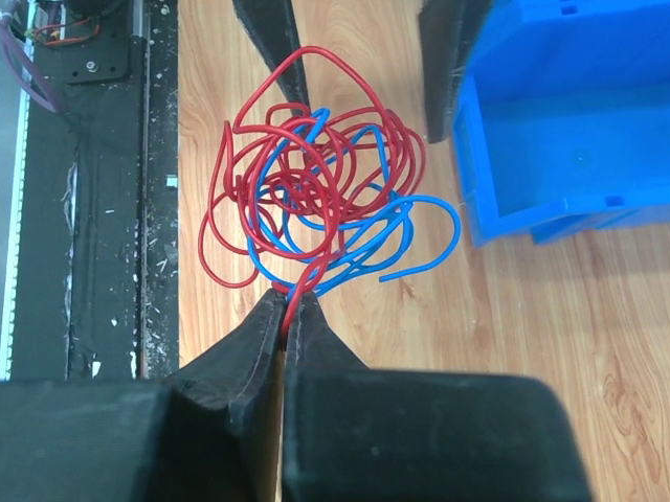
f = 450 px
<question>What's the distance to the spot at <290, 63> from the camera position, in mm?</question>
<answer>Around 155mm</answer>
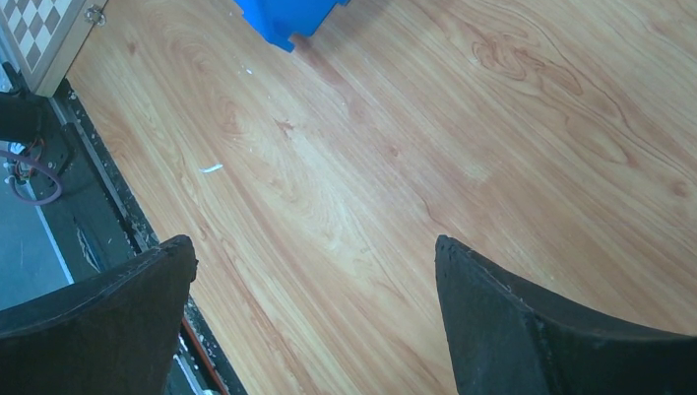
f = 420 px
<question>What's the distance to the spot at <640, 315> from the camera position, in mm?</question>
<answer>Around 264mm</answer>
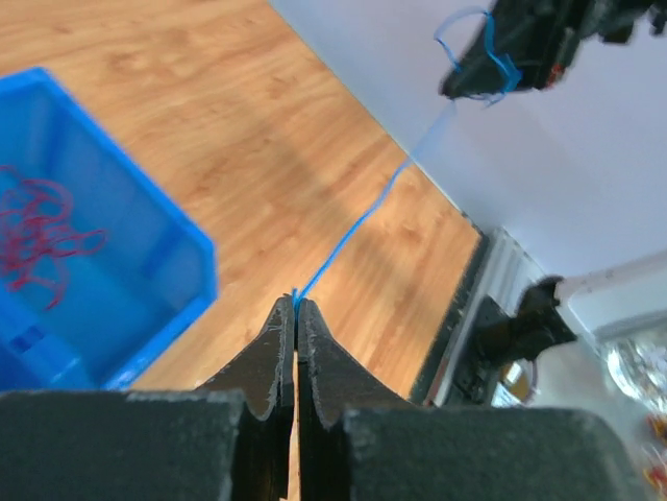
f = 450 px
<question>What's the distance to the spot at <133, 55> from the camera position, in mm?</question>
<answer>Around 560mm</answer>
